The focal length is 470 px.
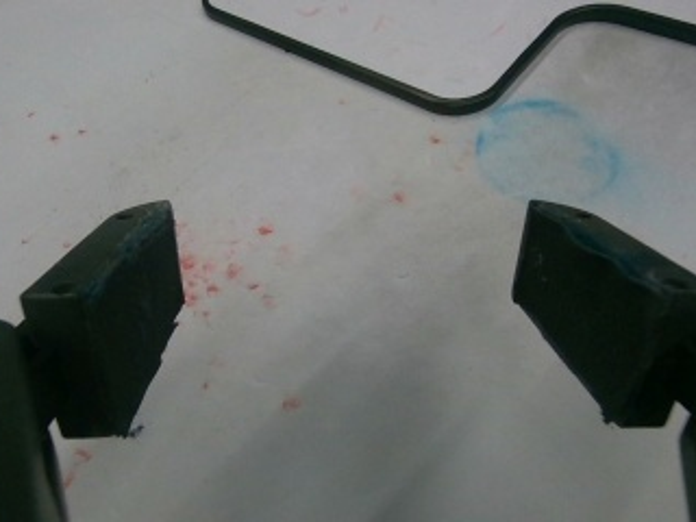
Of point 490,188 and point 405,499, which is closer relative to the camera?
point 405,499

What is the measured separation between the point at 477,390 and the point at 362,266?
0.159 ft

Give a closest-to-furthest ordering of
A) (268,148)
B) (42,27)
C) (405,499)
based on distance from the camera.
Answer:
(405,499) < (268,148) < (42,27)

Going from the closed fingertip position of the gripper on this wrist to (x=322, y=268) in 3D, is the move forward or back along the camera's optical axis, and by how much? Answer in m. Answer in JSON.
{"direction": "forward", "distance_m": 0.038}

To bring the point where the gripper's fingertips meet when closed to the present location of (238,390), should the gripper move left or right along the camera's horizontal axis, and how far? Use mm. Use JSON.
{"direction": "left", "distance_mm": 29}

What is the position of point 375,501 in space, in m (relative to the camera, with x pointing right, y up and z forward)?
(0.006, -0.057, 0.111)

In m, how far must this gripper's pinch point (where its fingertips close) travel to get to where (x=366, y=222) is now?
0.047

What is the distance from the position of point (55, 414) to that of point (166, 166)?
4.76 inches

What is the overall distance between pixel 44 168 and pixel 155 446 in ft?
0.415

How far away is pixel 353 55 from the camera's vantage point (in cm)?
19.6

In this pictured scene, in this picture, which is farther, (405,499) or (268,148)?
(268,148)

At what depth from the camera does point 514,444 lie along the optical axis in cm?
11.5

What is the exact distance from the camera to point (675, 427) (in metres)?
0.114

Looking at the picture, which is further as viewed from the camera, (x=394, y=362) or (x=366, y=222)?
(x=366, y=222)

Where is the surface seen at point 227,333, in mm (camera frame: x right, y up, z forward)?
(-36, -21, 137)

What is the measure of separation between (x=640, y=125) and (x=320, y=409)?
0.469 feet

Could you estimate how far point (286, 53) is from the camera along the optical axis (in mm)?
205

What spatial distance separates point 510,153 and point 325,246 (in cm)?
7.2

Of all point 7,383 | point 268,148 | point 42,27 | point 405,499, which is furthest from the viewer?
point 42,27

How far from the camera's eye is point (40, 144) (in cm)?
19.0

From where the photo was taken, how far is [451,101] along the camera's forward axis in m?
0.176

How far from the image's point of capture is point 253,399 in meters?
0.126

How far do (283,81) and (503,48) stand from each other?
0.089 metres

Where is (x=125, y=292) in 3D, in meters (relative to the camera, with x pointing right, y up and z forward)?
(-0.039, -0.005, 0.079)

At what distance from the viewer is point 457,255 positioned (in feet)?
0.474

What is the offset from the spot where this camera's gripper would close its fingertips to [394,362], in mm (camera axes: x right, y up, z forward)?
(13, -32, 21)

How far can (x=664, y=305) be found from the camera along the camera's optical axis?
7.2cm
